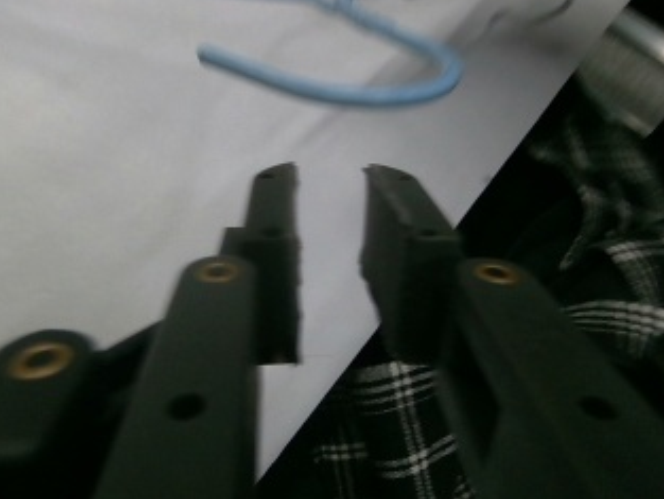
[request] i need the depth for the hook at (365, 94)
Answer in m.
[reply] Somewhere near 0.225 m.
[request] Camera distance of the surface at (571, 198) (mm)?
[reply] About 280 mm.
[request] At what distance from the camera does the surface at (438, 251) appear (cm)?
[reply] Looks like 8.4 cm.
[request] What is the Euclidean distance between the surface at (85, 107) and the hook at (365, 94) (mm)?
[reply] About 126 mm.
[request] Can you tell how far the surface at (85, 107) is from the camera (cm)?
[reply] The depth is 18.3 cm.
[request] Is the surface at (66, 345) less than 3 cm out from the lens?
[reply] No
